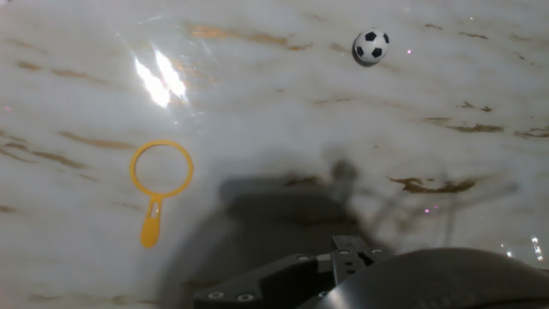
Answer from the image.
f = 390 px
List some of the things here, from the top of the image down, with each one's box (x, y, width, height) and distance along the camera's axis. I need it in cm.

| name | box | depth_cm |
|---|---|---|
| small soccer ball | [353, 28, 36, 36] | 39.9 |
| yellow magnifying glass | [130, 140, 64, 108] | 39.7 |

